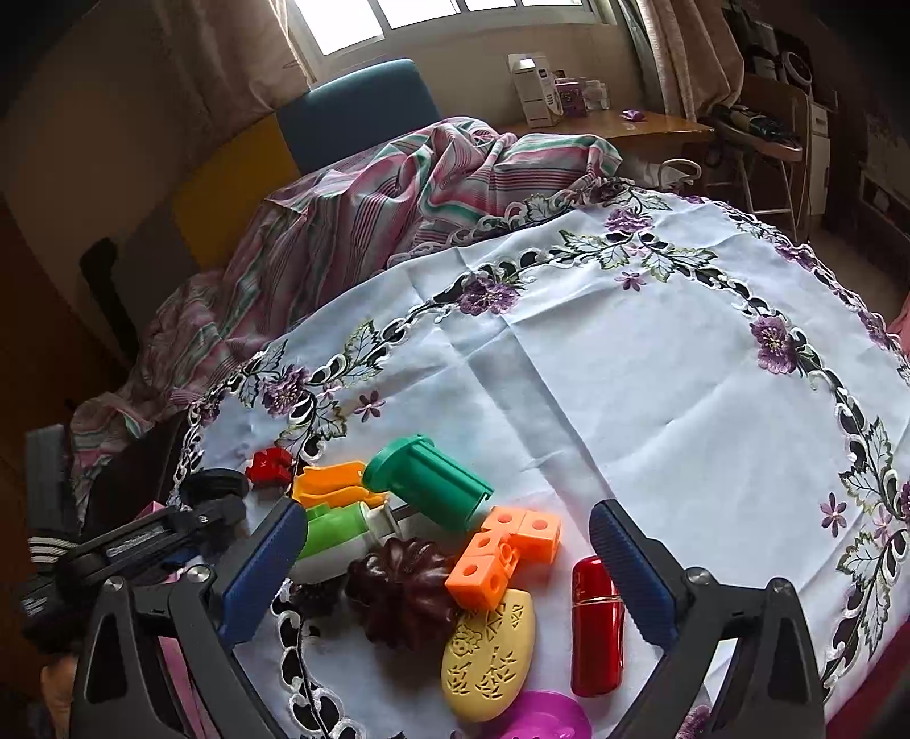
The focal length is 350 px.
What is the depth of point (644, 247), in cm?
30.6
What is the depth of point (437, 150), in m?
0.48
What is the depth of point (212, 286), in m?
0.66
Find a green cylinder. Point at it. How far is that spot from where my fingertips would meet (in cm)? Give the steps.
Where the fingertips would meet: pixel (449, 493), depth ≈ 12.9 cm
Green cylinder: pixel (409, 468), depth ≈ 19.2 cm
Ahead = object depth − fingertip depth = 19.2 − 12.9 = 6.3 cm
Right of the fingertips ≈ -2.2 cm
Down from the fingertips ≈ 0.3 cm
Distance = √(ahead² + right² + down²) = √(6.3² + (-2.2)² + 0.3²) = 6.7 cm
